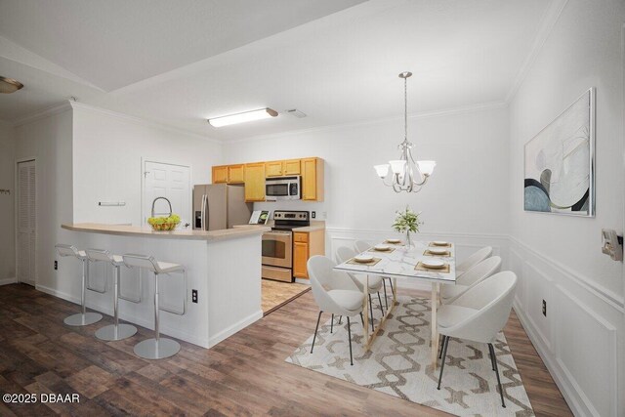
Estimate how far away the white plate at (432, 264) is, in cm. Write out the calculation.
Opposite edges: (421, 264), (446, 264)
True span ≈ 21.5 cm
Span in the image = 446 − 421 = 25 px
Focal length ≈ 280 px
Distance from the camera = focal length × true span / span in the image = 280 × 21.5 / 25 = 240.8 cm
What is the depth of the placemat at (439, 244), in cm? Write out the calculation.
Opposite edges: (429, 244), (451, 244)
True span ≈ 26.8 cm
Span in the image = 451 − 429 = 22 px
Distance from the camera = focal length × true span / span in the image = 280 × 26.8 / 22 = 341.1 cm
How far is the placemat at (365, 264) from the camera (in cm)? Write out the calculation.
Opposite edges: (344, 262), (379, 261)
True span ≈ 31.8 cm
Span in the image = √((379 − 344)² + (262 − 261)²) = 35 px
Distance from the camera = focal length × true span / span in the image = 280 × 31.8 / 35 = 254.4 cm
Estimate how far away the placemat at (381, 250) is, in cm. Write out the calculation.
Opposite edges: (368, 250), (394, 249)
True span ≈ 29.1 cm
Span in the image = √((394 − 368)² + (250 − 249)²) = 26 px
Distance from the camera = focal length × true span / span in the image = 280 × 29.1 / 26 = 313.4 cm
